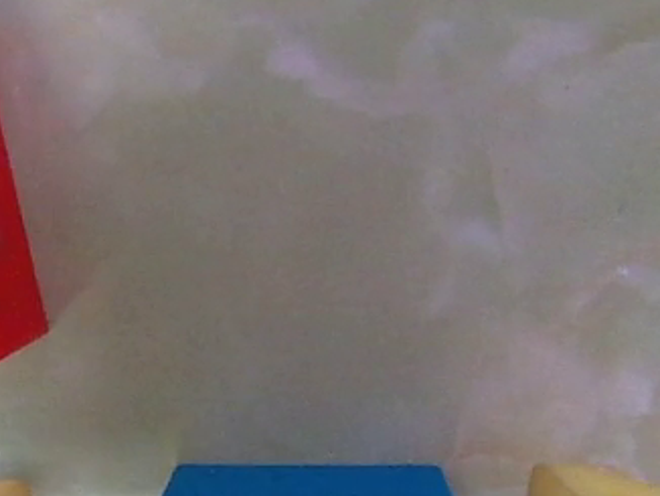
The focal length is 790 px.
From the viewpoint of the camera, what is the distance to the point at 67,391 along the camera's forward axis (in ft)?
0.377

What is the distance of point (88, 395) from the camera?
11.5 centimetres

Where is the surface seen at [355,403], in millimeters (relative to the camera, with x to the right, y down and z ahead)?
(3, 22, 116)

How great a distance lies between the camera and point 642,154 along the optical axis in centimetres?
11.3

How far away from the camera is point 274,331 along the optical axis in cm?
11.4

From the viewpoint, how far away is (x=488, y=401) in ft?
0.380

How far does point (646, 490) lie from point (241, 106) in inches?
2.72

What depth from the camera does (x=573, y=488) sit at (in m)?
0.085

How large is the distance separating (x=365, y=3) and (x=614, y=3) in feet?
0.113

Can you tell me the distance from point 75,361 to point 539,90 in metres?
0.077

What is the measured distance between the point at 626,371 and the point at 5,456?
0.091m

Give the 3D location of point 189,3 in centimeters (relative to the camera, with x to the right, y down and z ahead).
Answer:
(-2.0, -3.5, 11.0)

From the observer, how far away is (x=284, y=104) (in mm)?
111

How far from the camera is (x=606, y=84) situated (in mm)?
112

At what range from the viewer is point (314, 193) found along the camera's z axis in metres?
0.113

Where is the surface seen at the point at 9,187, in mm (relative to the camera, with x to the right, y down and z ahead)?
(-46, -9, 109)

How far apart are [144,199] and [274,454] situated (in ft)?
0.136

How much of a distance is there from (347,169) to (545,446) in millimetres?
49
